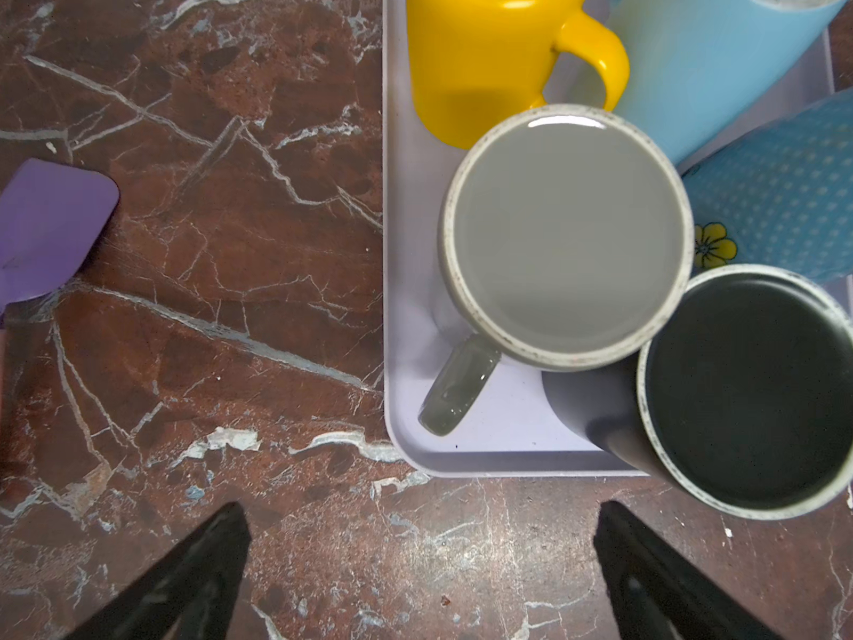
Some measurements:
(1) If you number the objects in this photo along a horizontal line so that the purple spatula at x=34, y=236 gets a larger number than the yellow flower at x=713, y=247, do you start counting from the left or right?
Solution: right
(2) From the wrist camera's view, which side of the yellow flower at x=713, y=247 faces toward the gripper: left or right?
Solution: left
